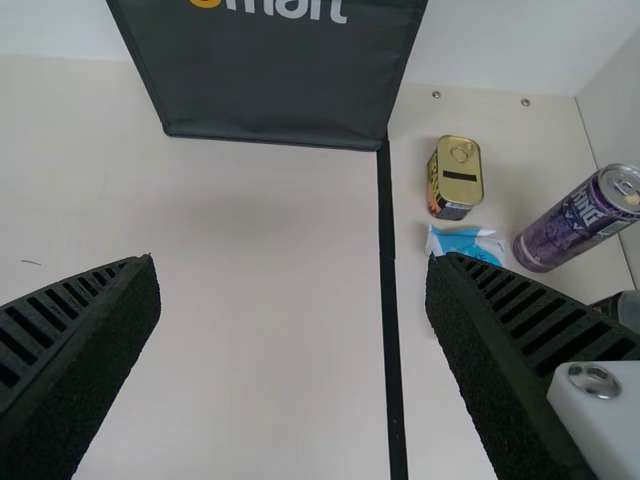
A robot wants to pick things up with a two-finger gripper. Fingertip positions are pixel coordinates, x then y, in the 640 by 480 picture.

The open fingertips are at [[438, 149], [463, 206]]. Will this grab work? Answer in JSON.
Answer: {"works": false, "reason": "finger_hits_object"}

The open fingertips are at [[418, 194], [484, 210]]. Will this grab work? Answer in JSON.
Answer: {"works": true}

